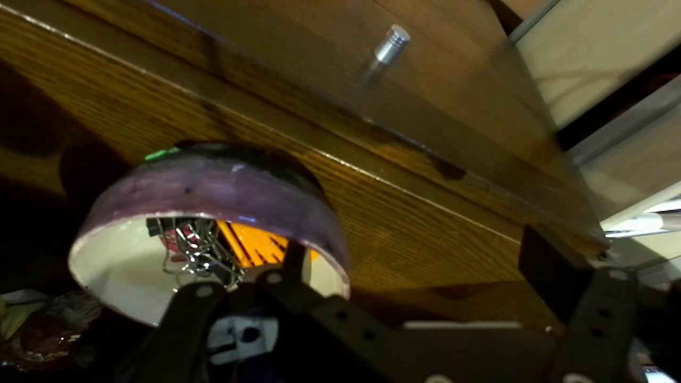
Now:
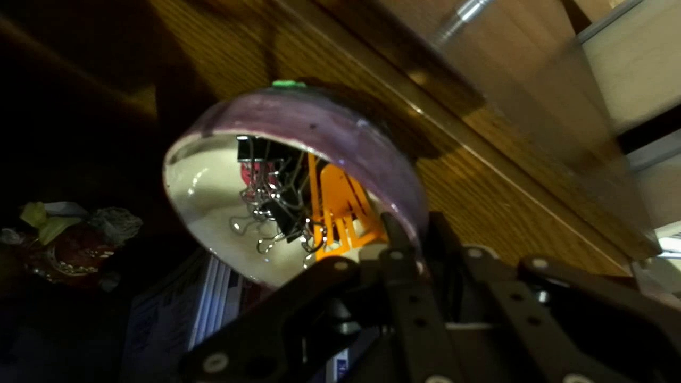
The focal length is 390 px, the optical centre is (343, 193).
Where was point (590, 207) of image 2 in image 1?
[534, 218]
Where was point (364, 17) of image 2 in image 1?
[278, 89]
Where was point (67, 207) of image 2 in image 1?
[26, 295]
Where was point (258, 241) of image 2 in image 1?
hidden
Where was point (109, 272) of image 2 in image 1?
[85, 347]
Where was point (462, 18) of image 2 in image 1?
[380, 60]
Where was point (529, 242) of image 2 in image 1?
[484, 260]
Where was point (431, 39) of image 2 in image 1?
[349, 96]
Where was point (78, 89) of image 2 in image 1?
[11, 189]
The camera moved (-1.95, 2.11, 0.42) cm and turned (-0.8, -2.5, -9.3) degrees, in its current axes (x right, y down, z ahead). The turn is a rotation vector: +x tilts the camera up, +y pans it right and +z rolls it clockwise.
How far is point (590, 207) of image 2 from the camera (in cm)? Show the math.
In image 1: (534, 218)
Lens distortion: small
Corrected for the turn = (534, 218) rotated by (0.8, 2.5, 9.3) degrees = (549, 246)
Parallax in x = 549 - 590 = -41 px
Pixels from centre = 549 - 343 = 206 px
Depth = (focal length * move right - pixels from centre * move ahead) / parallax = (390 * (-1.95) - 206 * 0.42) / (-41) = (-760.5 - 86.52) / (-41) = -847.02 / (-41) = 20.7 cm
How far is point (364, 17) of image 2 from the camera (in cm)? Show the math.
In image 1: (278, 89)
Lens distortion: small
Corrected for the turn = (278, 89) rotated by (0.8, 2.5, 9.3) degrees = (313, 76)
Parallax in y = 76 - 17 = 59 px
Pixels from centre = 76 - 193 = -117 px
Depth = (focal length * move down - pixels from centre * move ahead) / parallax = (390 * 2.11 - (-117) * 0.42) / 59 = (822.9 - (-49.14)) / 59 = 872.04 / 59 = 14.8 cm
